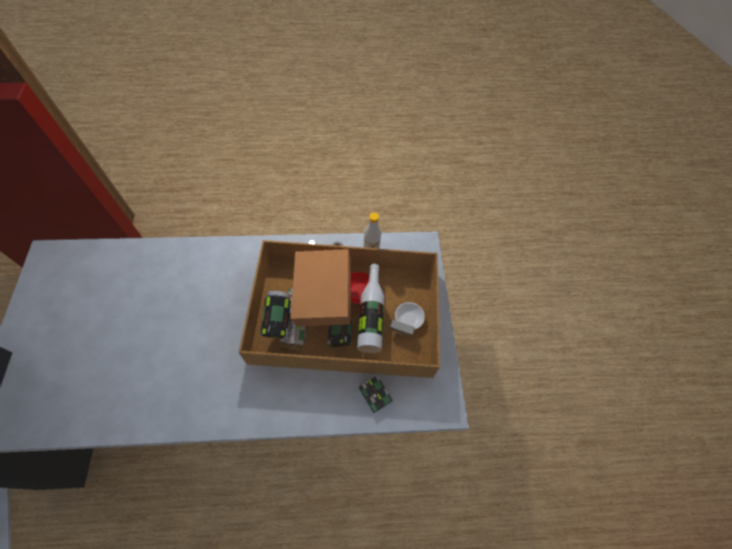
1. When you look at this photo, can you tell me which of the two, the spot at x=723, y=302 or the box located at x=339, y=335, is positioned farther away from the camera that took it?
spot at x=723, y=302
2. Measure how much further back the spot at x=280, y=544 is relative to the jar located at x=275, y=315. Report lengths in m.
0.37
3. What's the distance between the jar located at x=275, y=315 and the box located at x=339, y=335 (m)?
0.22
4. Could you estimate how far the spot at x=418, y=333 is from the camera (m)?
1.46
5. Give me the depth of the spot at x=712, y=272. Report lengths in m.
2.34
